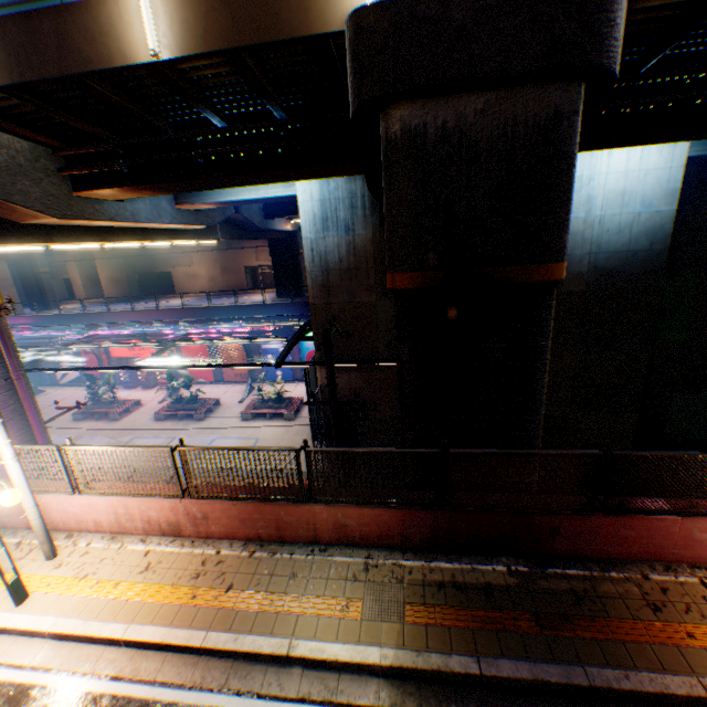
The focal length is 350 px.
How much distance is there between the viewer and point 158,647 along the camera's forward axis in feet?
18.4

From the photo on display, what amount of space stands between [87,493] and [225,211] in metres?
18.0

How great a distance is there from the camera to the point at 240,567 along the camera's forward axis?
673 centimetres

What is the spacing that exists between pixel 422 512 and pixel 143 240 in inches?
662

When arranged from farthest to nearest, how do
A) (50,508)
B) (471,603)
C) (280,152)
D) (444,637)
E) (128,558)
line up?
(280,152), (50,508), (128,558), (471,603), (444,637)

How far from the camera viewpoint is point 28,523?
26.2 ft

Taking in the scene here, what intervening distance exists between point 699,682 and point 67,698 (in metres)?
8.64

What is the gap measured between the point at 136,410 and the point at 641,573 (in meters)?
31.7

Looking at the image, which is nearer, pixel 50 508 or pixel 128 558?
pixel 128 558

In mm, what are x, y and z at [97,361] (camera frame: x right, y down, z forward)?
(-24416, 791, 33750)

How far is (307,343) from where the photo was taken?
30375 mm

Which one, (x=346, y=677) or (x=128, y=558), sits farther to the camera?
(x=128, y=558)

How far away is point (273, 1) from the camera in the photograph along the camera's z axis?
6324 millimetres

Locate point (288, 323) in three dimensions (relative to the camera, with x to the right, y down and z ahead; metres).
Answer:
(-4.19, -1.97, 22.94)

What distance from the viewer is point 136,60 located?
690 cm

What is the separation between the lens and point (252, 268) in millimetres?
52469

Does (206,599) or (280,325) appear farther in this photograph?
(280,325)

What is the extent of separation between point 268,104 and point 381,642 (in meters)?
11.5

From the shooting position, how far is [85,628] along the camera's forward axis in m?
5.84

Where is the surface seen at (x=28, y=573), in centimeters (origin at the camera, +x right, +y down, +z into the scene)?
(-638, 433, 694)

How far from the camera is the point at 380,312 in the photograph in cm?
1675

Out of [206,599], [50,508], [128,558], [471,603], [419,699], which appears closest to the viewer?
[419,699]

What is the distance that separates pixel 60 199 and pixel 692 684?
17365 millimetres
